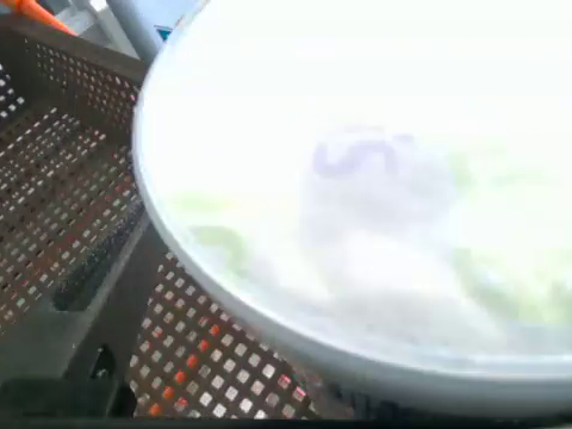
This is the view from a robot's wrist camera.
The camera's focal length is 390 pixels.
The depth of the surface at (x=18, y=147) is 0.376 m.
Looking through the camera, the surface at (x=165, y=298) is about 0.266 m away.
As for the surface at (x=25, y=79) and the surface at (x=86, y=194), the farther away is the surface at (x=25, y=79).
